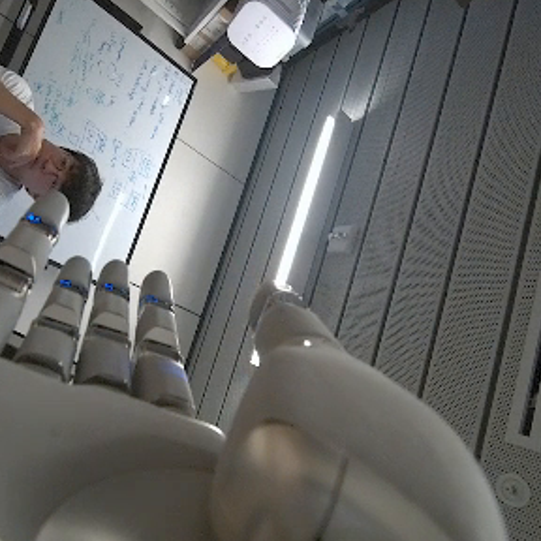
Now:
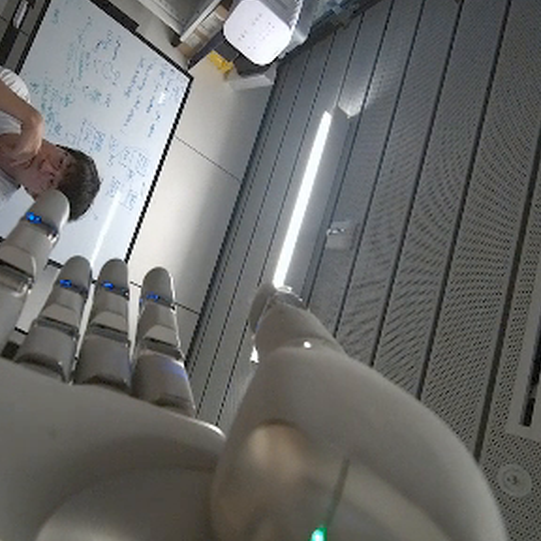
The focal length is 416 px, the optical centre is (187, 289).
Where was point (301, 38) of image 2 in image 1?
[305, 42]
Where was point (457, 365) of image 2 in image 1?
[457, 372]
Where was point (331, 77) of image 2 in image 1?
[335, 82]
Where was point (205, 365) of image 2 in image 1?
[205, 366]
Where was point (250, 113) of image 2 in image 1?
[254, 116]
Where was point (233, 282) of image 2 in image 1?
[235, 283]
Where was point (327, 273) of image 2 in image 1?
[329, 276]
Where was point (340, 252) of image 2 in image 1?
[342, 256]
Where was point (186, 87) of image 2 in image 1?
[190, 89]
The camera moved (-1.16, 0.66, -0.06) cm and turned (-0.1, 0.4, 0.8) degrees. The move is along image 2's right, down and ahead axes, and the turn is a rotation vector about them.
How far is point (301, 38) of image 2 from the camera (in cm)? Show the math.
Same point in image 1: (305, 42)
Lens distortion: small, but non-square pixels can throw off triangulation
Depth by eye ≈ 233.7 cm
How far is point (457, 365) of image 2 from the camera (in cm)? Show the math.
Same point in image 1: (457, 372)
Lens distortion: small, but non-square pixels can throw off triangulation
Depth by eye ≈ 133.1 cm
